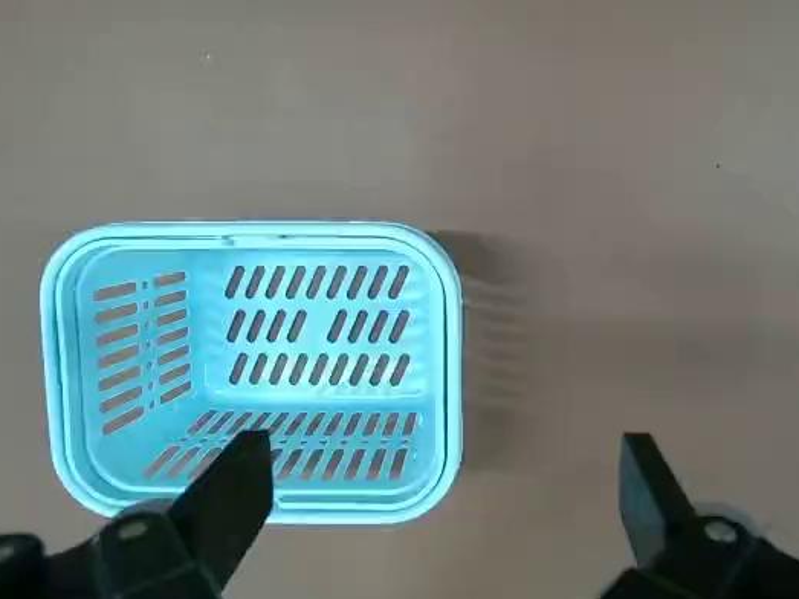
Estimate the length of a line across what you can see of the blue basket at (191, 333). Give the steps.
True size ≈ 32.1 cm
Opposite edges: (46, 373), (459, 373)
Apparent size = 459 - 46 = 413 px
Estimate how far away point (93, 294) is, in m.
0.482
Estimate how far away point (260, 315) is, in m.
0.629
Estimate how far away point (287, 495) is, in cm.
47.7
